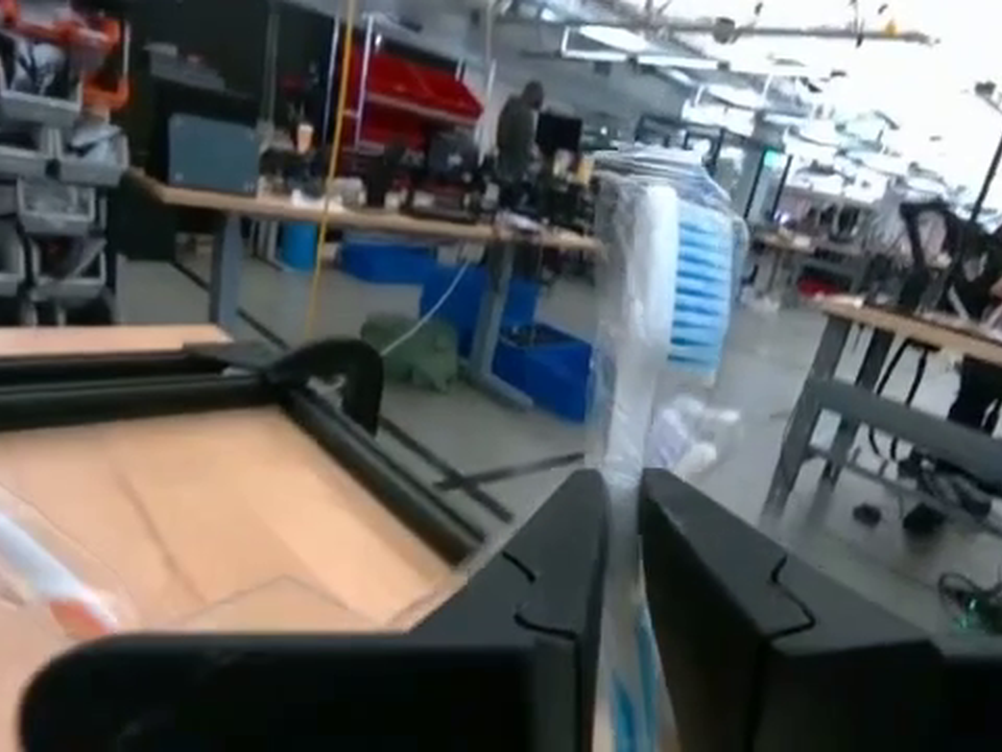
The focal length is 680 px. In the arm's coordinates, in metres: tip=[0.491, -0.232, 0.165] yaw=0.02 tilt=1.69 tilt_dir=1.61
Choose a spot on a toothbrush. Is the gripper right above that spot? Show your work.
Toothbrush: pixel (80, 602)
Where the gripper would land: (619, 494)
Error right in the picture ≈ -0.181 m
Error up in the picture ≈ 0.143 m, after correcting for the viewing angle (in raw pixels, the point is below the landing spot)
Picture right, in the arm's axes = (cos(yaw), sin(yaw)) = (cos(0.02), sin(0.02)) = (1.000, 0.020)
Picture up, in the arm's axes = (-sin(yaw), cos(yaw)) = (-0.020, 1.000)
Move = error right · picture right + error up · picture up = -0.181 · (1.000, 0.020) + 0.143 · (-0.020, 1.000) = (-0.184, 0.139) m
Goal = tip + move = (0.491, -0.232) + (-0.184, 0.139) = (0.307, -0.093) m
Distance to move = √((-0.184)² + 0.139²) = 0.231 m
Lined up (within 0.02 m)? 0.231 ≥ 0.02, so no
